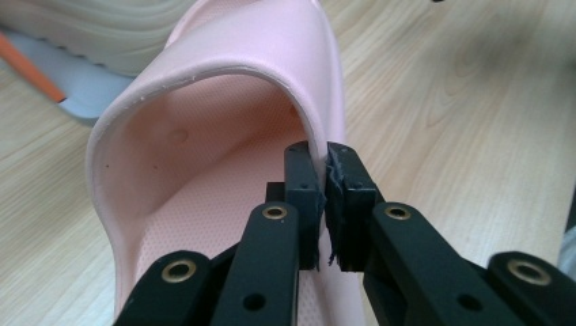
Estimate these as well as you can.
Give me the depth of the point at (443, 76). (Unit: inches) 10.9
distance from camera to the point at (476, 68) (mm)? 289
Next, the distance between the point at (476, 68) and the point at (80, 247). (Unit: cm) 35.9
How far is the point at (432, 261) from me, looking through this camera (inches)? 2.3
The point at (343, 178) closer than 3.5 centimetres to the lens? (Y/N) N
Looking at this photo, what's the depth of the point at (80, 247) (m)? 0.171
